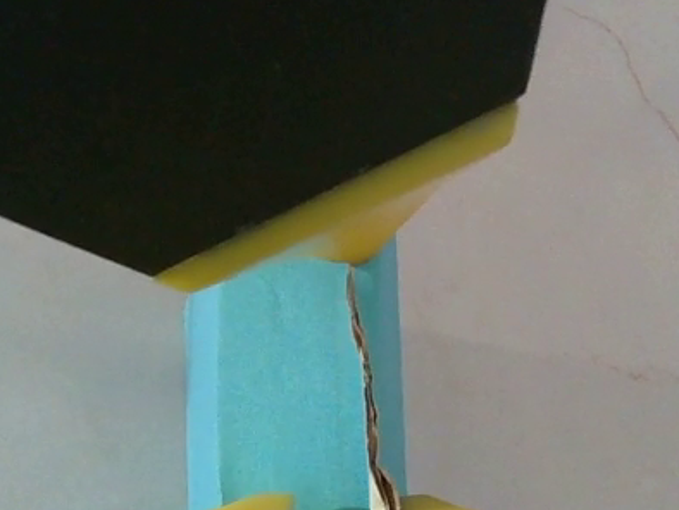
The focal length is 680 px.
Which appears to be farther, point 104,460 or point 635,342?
point 635,342

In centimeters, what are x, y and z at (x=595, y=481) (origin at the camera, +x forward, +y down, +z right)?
(24.8, 8.5, 9.5)

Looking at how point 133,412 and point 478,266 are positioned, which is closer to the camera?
point 133,412

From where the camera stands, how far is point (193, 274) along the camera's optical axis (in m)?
0.062

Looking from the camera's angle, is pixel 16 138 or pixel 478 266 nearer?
pixel 16 138

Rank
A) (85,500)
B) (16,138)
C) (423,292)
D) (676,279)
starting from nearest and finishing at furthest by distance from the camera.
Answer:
(16,138), (85,500), (423,292), (676,279)

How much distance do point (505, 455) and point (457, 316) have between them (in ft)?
0.176

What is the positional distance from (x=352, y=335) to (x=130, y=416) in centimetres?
14.1

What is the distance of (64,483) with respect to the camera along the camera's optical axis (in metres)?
0.208

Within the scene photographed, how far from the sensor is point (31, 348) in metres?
0.217

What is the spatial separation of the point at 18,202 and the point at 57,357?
185 mm

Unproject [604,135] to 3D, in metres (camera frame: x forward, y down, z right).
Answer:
(0.295, -0.052, 0.114)

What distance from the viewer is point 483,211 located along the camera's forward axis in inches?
10.64

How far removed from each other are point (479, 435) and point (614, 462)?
5.5 cm

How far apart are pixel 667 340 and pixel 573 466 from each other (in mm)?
68

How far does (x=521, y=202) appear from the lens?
0.904ft

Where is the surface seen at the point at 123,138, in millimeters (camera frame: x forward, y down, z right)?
(48, -8, -15)

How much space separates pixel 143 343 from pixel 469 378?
4.61 inches

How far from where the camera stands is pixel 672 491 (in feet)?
0.834

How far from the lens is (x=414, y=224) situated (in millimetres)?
262

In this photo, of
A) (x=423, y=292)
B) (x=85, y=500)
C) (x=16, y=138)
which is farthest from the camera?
(x=423, y=292)

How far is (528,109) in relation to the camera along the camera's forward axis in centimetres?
28.9

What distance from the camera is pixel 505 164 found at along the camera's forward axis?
0.916 feet
